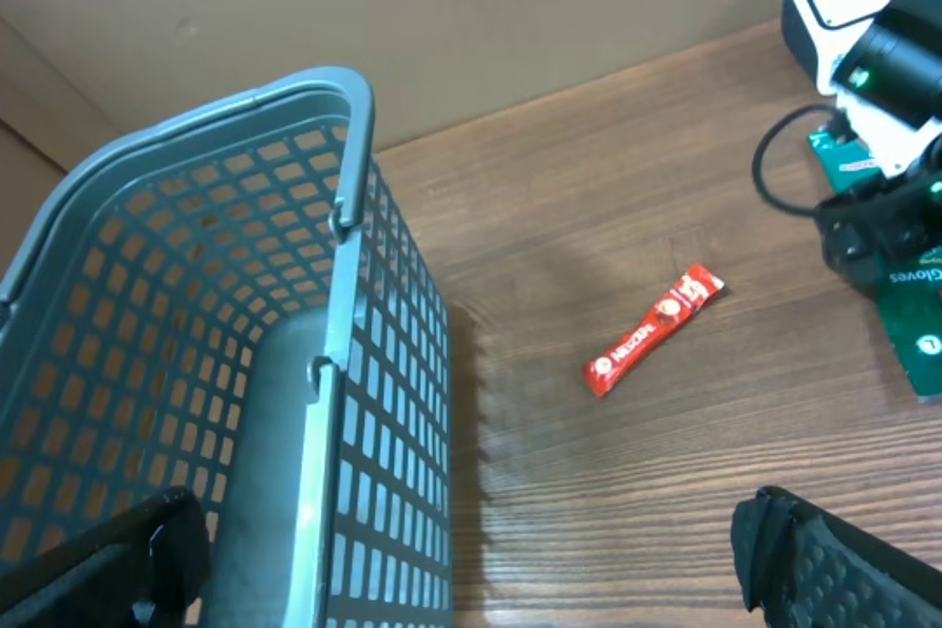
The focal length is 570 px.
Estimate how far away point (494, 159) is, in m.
0.717
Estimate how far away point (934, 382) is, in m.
0.415
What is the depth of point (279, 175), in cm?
49.5
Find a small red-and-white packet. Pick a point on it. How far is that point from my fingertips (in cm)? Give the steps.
Where the fingertips would meet: at (473, 516), depth ≈ 9.5 cm
Small red-and-white packet: at (696, 286), depth ≈ 52.2 cm
Forward = object depth - fingertip depth = 52.2 - 9.5 = 42.7 cm
Right of the fingertips ≈ 20.2 cm
Down from the fingertips ≈ -6.1 cm
Distance = √(forward² + right² + down²) = √(42.7² + 20.2² + (-6.1)²) = 47.6 cm
